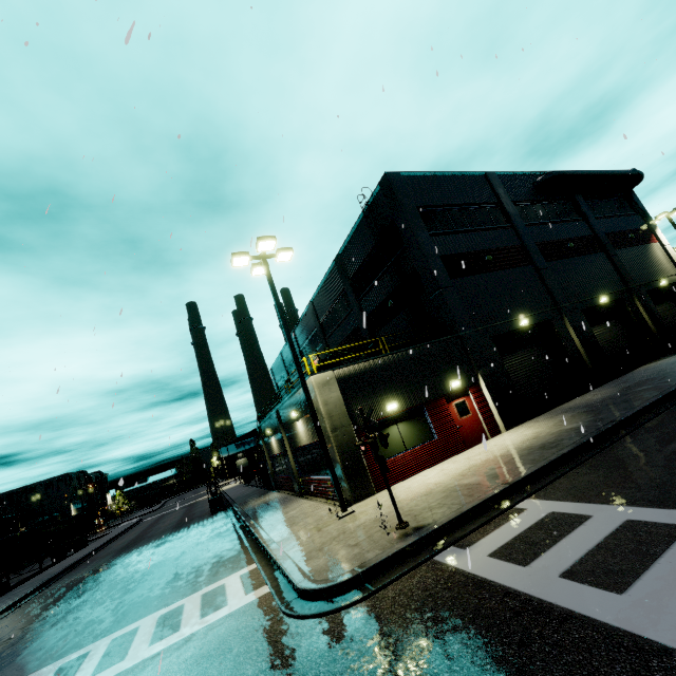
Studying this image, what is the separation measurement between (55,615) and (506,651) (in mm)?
17040

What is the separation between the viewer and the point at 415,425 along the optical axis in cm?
1433

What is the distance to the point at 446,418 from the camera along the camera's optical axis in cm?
1480

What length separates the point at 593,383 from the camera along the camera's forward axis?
61.7 feet

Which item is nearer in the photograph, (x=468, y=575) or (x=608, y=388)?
(x=468, y=575)

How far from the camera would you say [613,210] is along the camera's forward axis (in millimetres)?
27188

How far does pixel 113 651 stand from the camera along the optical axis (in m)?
7.68

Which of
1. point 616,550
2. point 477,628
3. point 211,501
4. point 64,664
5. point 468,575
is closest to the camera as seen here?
point 477,628

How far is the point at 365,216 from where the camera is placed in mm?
21984

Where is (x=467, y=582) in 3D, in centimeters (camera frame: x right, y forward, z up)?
(207, 541, -391)

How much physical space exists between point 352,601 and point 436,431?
30.7ft

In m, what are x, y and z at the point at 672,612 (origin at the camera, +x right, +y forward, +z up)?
(3.53, 3.57, -2.89)

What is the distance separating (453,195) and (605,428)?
1553cm

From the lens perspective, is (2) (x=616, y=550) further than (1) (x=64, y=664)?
No

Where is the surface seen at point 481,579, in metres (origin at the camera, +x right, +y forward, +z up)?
(2.27, 5.36, -3.83)

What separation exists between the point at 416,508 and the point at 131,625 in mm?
8092

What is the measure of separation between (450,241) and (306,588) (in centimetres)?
1762

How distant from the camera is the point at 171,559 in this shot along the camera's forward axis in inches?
606

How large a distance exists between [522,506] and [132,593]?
43.9 feet

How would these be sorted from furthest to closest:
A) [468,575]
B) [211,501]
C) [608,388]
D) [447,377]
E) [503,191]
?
1. [211,501]
2. [503,191]
3. [608,388]
4. [447,377]
5. [468,575]

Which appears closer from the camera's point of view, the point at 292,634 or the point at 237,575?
the point at 292,634

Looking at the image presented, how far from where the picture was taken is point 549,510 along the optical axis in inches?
269

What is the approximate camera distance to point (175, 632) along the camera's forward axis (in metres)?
7.49
